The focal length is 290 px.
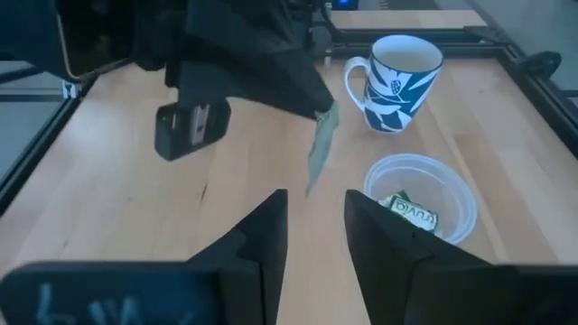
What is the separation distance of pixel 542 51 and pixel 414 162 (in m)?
0.35

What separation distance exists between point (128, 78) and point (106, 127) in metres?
0.12

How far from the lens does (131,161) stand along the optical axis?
15.26 inches

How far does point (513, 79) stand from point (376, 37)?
0.24 m

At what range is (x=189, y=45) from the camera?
0.16 metres

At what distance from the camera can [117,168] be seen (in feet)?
1.25

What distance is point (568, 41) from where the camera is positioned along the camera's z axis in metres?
2.12

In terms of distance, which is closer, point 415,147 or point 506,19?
point 415,147

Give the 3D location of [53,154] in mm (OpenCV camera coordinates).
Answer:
(-319, -9, 398)

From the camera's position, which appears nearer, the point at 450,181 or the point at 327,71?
the point at 450,181

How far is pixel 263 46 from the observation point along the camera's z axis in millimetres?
139

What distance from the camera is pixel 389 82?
34.0cm

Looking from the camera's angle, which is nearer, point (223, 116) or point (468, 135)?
point (223, 116)

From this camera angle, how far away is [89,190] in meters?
0.36

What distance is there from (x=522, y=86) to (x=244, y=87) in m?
0.52

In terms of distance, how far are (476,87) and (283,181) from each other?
365mm

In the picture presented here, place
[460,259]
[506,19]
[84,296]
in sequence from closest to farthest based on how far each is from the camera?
[84,296]
[460,259]
[506,19]

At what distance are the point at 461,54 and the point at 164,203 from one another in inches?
21.64

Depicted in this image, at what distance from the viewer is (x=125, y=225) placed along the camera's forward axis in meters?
0.33

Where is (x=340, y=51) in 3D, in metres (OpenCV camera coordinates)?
(0.096, -0.196, 0.520)

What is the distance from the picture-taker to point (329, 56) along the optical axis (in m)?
0.51

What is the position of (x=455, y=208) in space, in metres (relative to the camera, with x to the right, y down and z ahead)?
(0.170, 0.048, 0.293)

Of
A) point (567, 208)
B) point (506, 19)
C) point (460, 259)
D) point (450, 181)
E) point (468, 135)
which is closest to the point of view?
point (460, 259)
